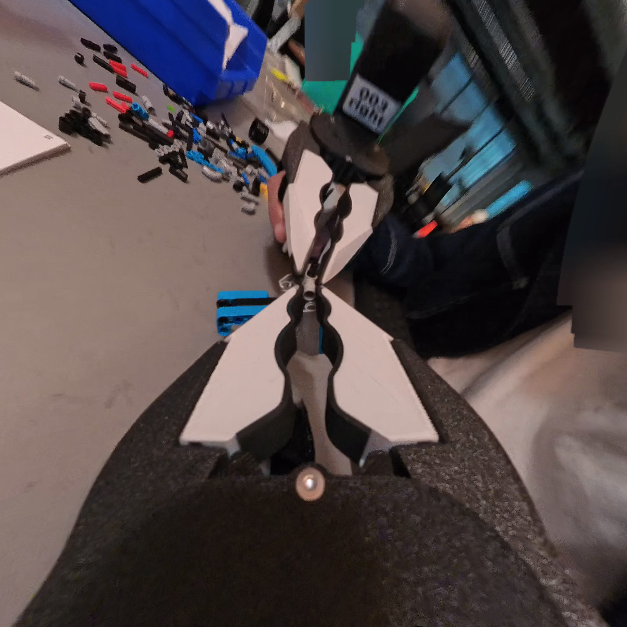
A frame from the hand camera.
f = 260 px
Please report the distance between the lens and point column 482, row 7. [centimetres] I'd say 379.3 cm.
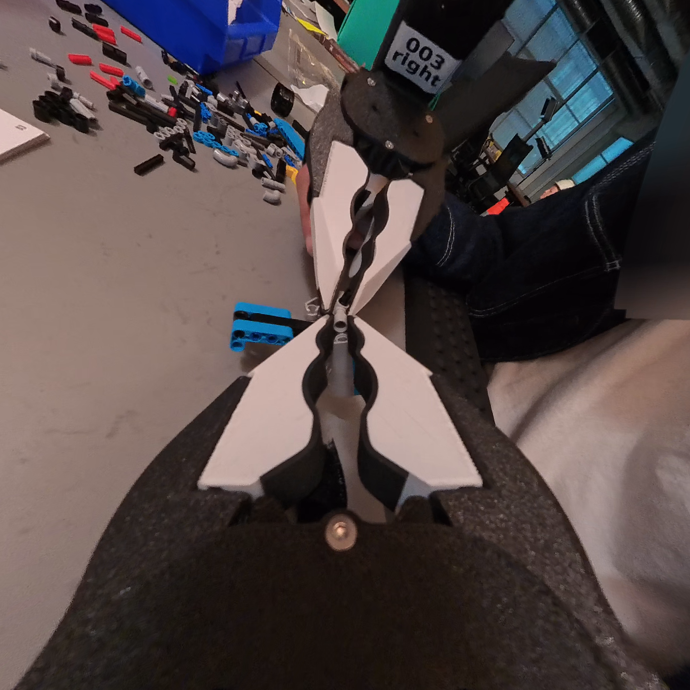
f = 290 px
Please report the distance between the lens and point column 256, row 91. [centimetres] I'd say 39.0 cm.
